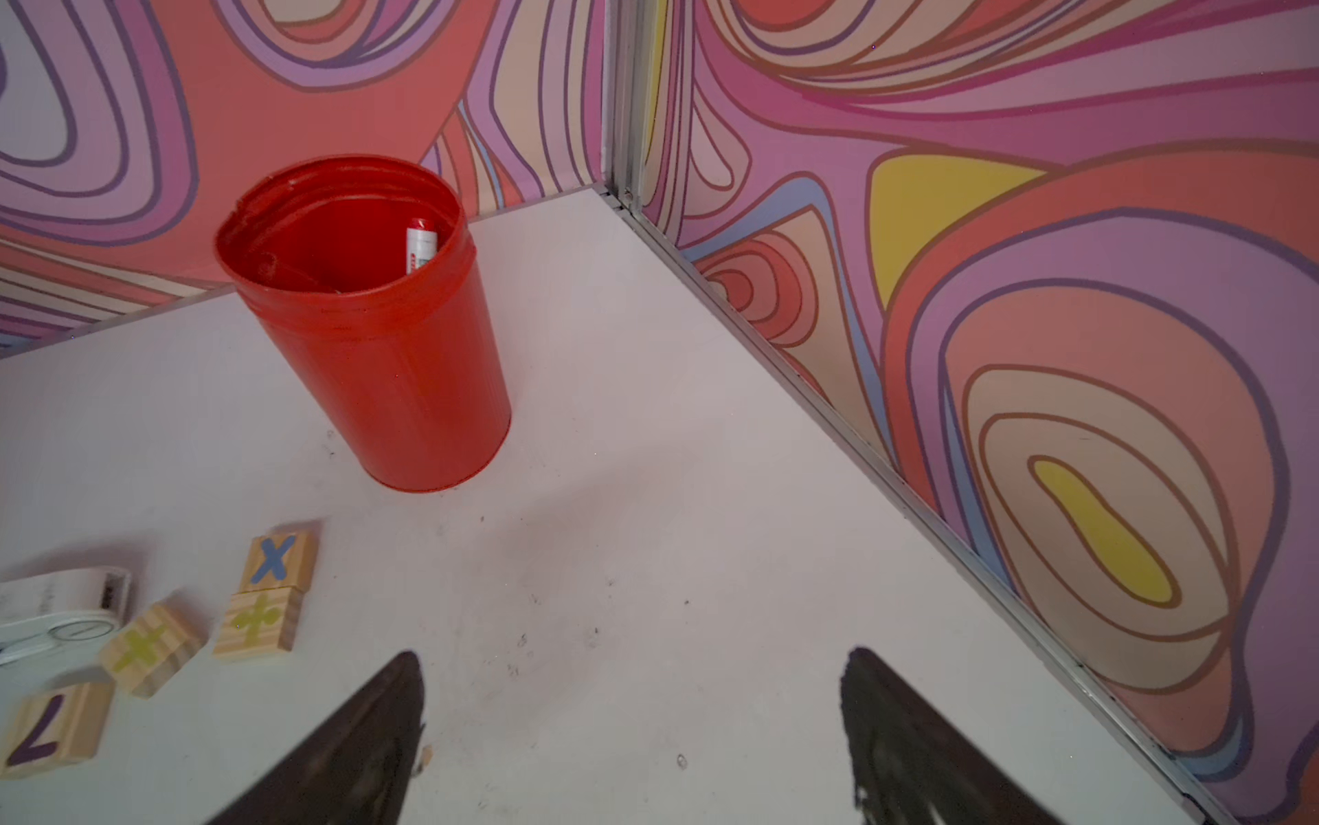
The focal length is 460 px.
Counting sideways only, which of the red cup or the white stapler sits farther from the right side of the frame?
The white stapler
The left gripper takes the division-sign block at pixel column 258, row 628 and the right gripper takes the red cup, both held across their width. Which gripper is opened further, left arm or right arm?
Right arm
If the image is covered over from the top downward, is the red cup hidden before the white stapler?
Yes
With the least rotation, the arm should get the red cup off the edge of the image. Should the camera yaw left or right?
Right
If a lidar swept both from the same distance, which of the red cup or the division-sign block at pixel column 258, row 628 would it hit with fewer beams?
The division-sign block
